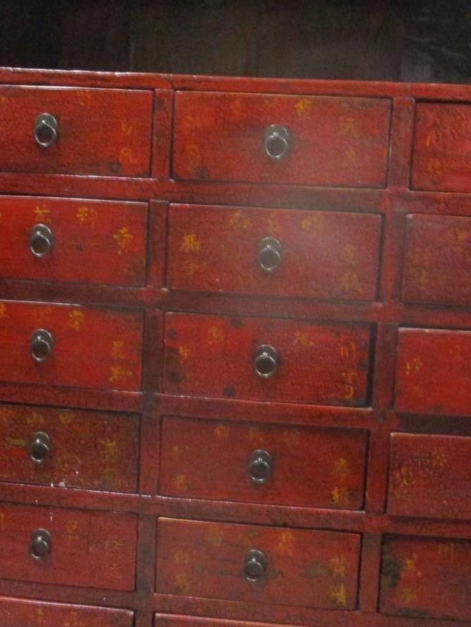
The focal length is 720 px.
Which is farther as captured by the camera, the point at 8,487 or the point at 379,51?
the point at 379,51

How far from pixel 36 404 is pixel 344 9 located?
0.93m

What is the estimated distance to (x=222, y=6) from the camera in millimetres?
1413

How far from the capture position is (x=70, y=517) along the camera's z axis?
113cm

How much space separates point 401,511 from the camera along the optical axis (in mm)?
1047

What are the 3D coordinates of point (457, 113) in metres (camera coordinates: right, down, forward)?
(0.31, -0.28, 0.97)

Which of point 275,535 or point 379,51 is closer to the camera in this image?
point 275,535

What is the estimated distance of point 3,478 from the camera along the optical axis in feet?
3.75

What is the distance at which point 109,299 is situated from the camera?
1079 millimetres

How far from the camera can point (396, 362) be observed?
1025 mm

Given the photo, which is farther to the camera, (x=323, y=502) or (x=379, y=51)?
(x=379, y=51)

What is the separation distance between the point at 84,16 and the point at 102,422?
832 millimetres

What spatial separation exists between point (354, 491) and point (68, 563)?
0.46 m

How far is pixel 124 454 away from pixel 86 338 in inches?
7.3

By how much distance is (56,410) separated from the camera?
112 cm

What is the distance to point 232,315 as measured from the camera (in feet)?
3.45

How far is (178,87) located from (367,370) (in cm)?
48

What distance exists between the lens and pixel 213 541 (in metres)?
1.10

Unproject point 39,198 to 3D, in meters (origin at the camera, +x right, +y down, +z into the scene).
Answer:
(-0.29, -0.17, 1.08)

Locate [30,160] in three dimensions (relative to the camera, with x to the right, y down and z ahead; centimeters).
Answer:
(-30, -22, 107)

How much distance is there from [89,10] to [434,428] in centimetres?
104
